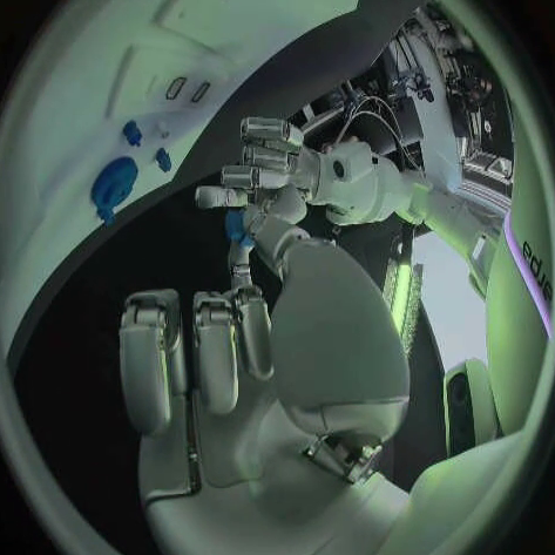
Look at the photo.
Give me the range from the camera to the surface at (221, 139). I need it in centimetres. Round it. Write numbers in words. Twenty-eight centimetres.
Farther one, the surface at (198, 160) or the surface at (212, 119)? The surface at (198, 160).
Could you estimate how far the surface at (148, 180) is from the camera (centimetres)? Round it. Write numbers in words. Eighteen centimetres.
